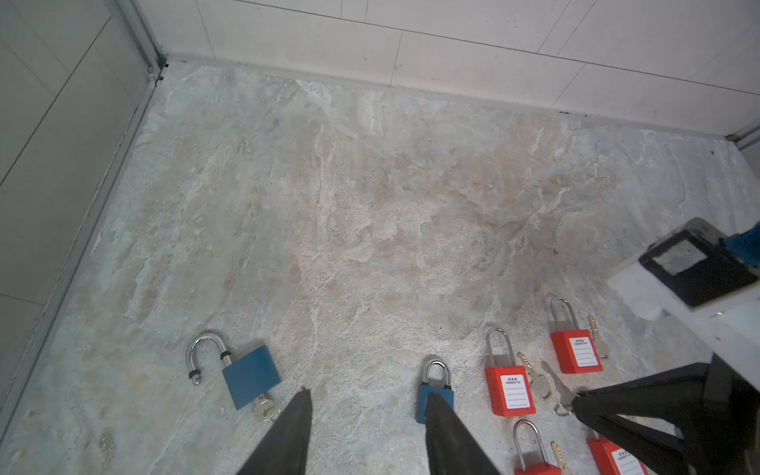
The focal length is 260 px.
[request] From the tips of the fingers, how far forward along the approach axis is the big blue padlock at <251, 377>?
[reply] 122 mm.
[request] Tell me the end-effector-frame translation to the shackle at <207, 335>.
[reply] 163 mm left / 108 mm down / 152 mm forward.
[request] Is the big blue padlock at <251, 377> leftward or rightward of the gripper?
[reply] Left.
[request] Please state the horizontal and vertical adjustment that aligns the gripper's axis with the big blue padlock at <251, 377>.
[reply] 110 mm left / 130 mm down.
